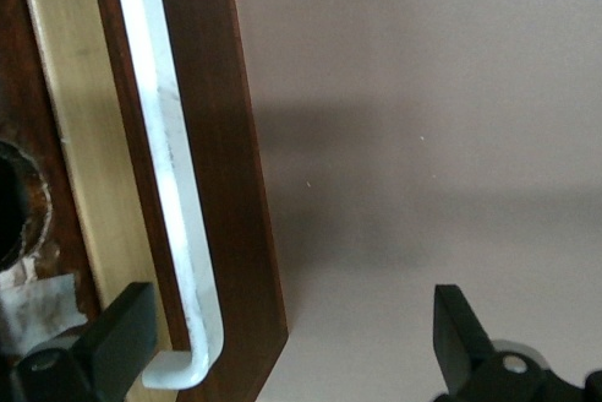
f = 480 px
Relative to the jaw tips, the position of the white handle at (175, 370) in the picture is lower.
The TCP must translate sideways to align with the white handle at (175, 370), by 4.3cm to the left.
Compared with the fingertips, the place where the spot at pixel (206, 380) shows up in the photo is lower.
